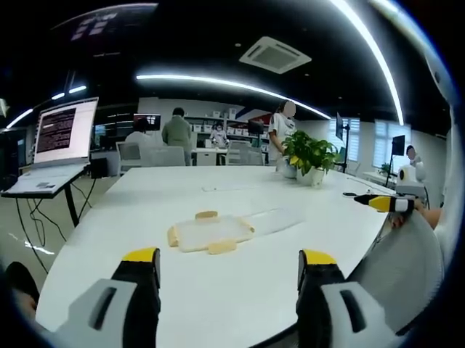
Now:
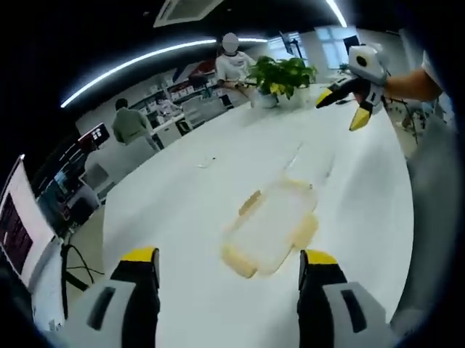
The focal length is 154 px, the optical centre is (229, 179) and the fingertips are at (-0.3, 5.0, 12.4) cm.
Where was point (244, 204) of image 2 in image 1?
[200, 213]
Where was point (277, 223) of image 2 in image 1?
[211, 234]
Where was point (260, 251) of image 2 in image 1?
[188, 240]
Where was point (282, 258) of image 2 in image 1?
[196, 249]
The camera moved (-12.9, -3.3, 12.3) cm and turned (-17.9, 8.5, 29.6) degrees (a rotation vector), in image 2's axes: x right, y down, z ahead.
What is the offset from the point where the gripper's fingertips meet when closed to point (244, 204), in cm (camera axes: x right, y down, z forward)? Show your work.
Match in image 1: (200, 213)
Lens distortion: small
With the camera's turn undone = (200, 213) rotated by (17.9, -8.5, -29.6) degrees = (186, 182)
Parallax in x = 186 - 244 = -58 px
Pixels from centre = 186 - 229 = -43 px
Depth = (focal length * move right - pixels from centre * move ahead) / parallax = (154 * (-12.9) - (-43) * 12.3) / (-58) = (-1986.6 - (-528.9)) / (-58) = -1457.7 / (-58) = 25.1 cm
Right of the camera = (x - centre x) * depth / focal length = (244 - 229) * 25.1 / 154 = 2.4 cm
Down from the camera = (y - centre y) * depth / focal length = (204 - 179) * 25.1 / 154 = 4.1 cm
From the fingertips = (right, down, depth) - fingertips = (2.4, 4.1, 25.1) - (-0.3, 5.0, 12.4) = (2.7, -0.9, 12.7) cm
Between the fingers? no
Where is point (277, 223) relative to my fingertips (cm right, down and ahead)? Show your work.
Match in image 1: (211, 234)
Lens distortion: small
With the camera's turn undone = (211, 234) rotated by (17.9, -8.5, -29.6) degrees = (207, 193)
Parallax in x = 207 - 277 = -70 px
Pixels from centre = 207 - 229 = -22 px
Depth = (focal length * move right - pixels from centre * move ahead) / parallax = (154 * (-12.9) - (-22) * 12.3) / (-70) = (-1986.6 - (-270.6)) / (-70) = -1716 / (-70) = 24.5 cm
Right of the camera ~ 8.2 cm
Down from the camera ~ 7.5 cm
From the fingertips = (right, down, depth) - fingertips = (8.2, 7.5, 24.5) - (-0.3, 5.0, 12.4) = (8.5, 2.5, 12.1) cm
Between the fingers? no
